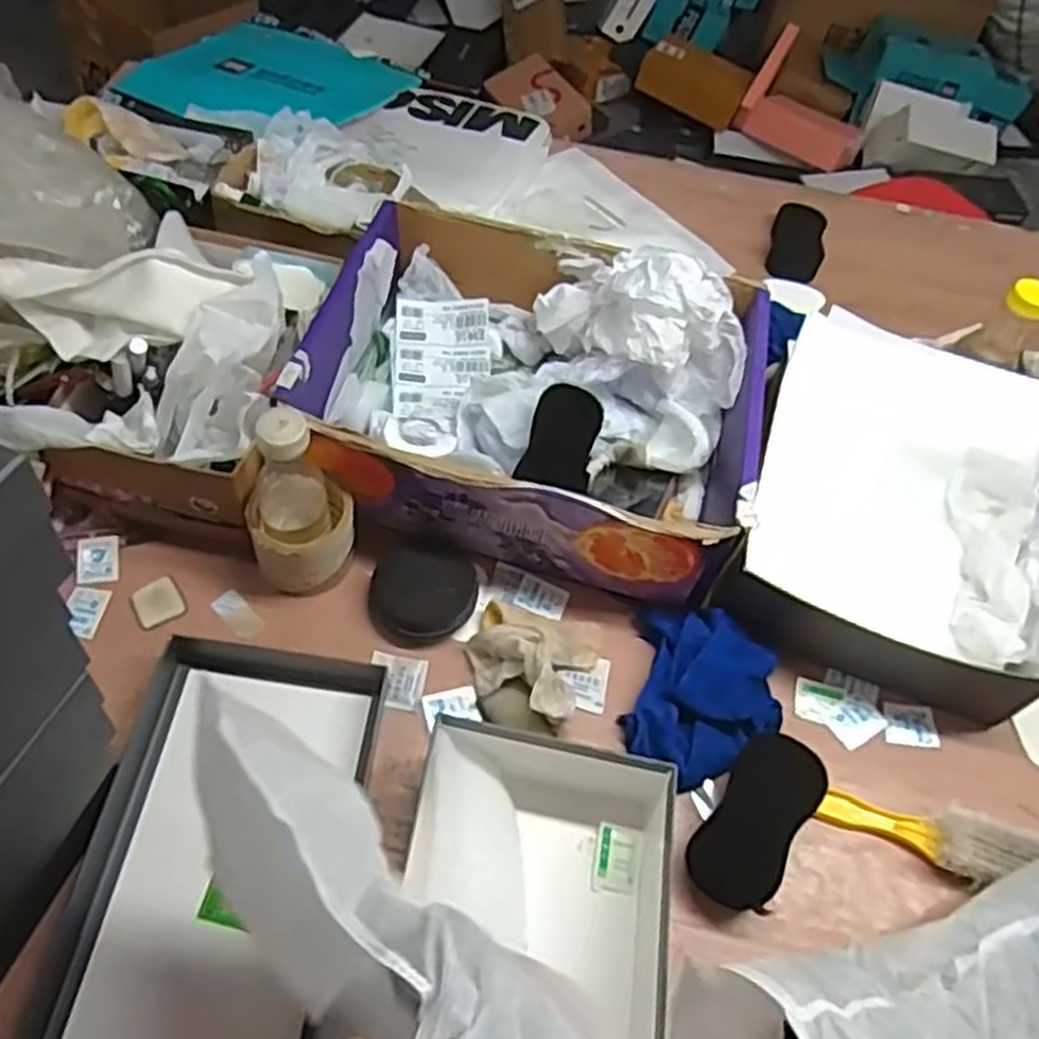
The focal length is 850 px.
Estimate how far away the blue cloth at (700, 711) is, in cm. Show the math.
Opposite edges: (692, 610), (692, 790)
Actual size ≈ 14.9 cm
Size in pixels = 790 - 610 = 180 px
Depth = focal length × actual size / size in pixels = 850 × 14.9 / 180 = 70.4 cm
